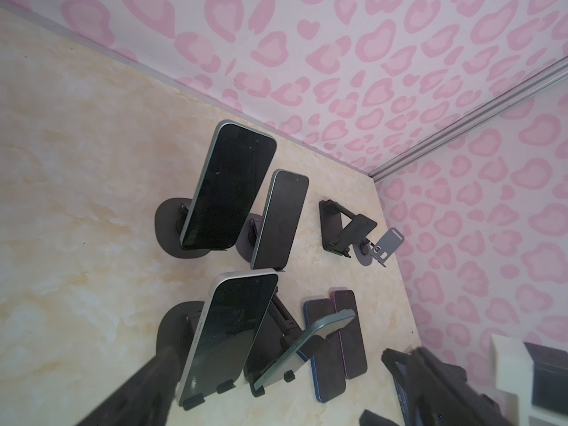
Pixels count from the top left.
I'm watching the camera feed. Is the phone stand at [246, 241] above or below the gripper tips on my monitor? Above.
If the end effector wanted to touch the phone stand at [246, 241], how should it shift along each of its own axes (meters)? 0.070 m left, 0.120 m down and 0.283 m forward.
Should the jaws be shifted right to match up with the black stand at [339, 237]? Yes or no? Yes.
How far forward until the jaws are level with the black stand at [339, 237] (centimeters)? 38.4 cm.
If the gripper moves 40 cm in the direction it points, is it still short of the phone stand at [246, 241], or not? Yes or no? No.
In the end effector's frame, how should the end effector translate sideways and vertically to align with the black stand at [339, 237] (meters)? 0.105 m right and 0.174 m down.
